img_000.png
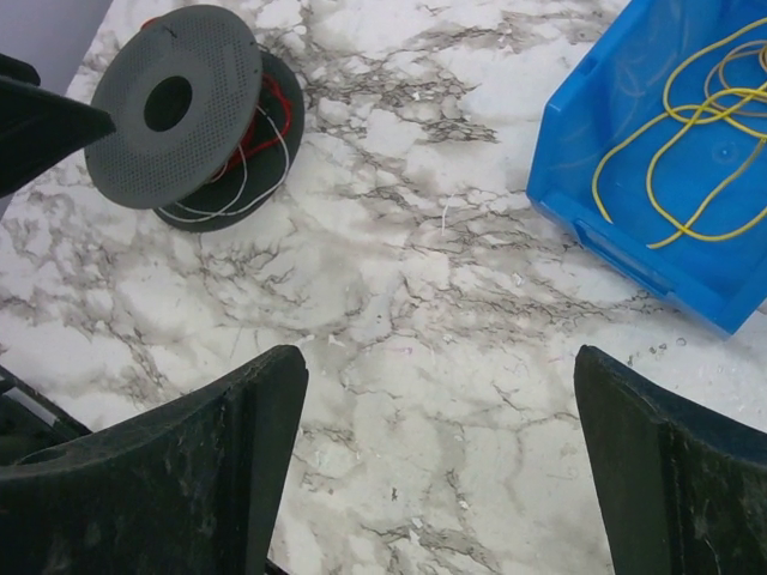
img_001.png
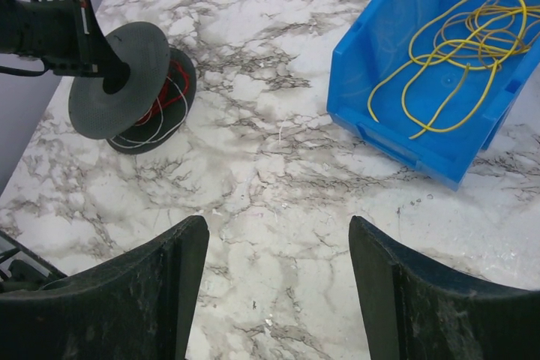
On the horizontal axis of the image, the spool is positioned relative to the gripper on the left.
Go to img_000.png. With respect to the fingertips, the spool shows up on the left side of the frame.
